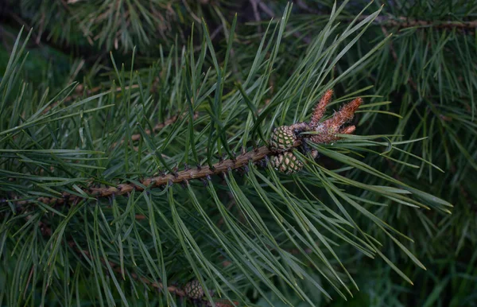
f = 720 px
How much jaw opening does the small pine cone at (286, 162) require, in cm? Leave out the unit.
1.2
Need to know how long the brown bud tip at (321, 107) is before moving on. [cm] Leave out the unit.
2.3
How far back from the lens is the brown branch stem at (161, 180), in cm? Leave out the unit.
43.8
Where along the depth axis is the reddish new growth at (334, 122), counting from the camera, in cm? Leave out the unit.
38.9
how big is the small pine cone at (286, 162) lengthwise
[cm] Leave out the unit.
1.8
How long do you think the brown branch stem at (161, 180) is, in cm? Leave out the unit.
17.4
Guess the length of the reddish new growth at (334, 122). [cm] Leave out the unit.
3.5
